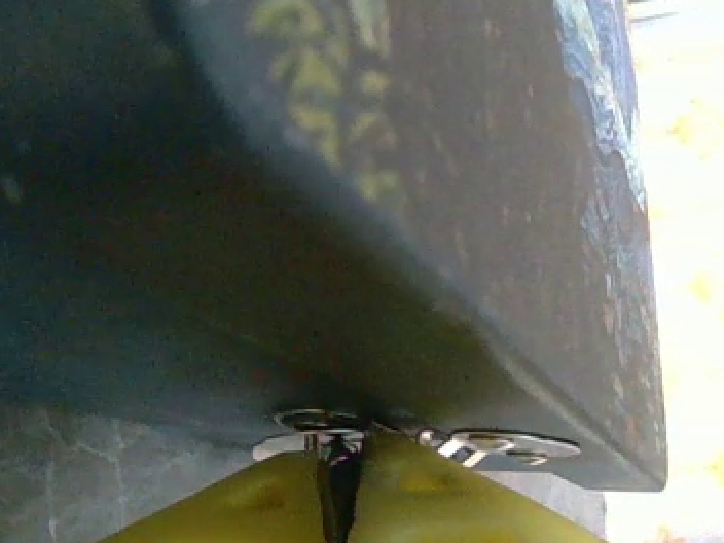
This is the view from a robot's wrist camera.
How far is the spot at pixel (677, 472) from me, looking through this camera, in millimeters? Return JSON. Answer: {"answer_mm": 661}
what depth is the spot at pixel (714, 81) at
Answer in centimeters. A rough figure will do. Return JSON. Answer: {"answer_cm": 72}
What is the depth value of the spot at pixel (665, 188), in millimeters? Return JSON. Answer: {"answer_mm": 714}
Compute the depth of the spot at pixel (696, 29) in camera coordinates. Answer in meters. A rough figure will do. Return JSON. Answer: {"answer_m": 0.73}
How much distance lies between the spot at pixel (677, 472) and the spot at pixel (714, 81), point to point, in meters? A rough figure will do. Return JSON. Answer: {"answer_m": 0.34}
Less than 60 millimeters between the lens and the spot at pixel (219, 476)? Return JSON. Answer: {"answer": false}
